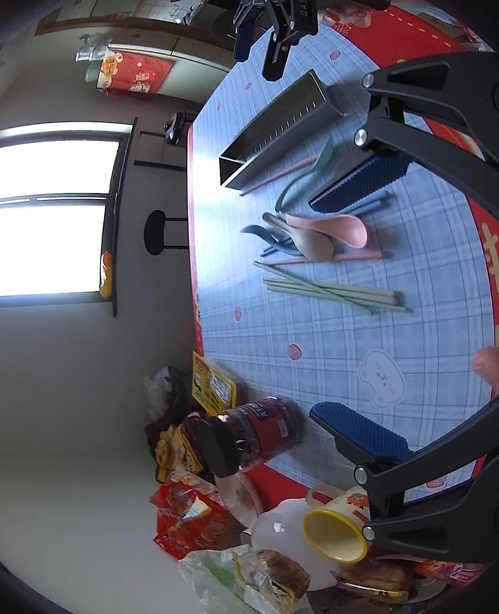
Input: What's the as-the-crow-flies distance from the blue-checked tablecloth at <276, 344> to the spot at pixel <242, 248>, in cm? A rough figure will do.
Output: Approx. 19 cm
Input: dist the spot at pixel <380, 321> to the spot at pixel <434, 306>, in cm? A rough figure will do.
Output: Approx. 6 cm
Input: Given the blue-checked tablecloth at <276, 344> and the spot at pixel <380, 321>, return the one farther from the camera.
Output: The blue-checked tablecloth at <276, 344>
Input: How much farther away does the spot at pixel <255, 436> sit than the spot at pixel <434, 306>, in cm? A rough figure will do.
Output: Approx. 10 cm
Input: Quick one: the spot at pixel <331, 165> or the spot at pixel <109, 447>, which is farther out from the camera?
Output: The spot at pixel <109, 447>
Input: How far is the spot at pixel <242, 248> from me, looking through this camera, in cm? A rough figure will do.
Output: Approx. 44 cm
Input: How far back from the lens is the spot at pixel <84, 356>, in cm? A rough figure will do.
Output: Approx. 102 cm
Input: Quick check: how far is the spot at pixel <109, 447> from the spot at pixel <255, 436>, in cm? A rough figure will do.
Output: Approx. 119 cm
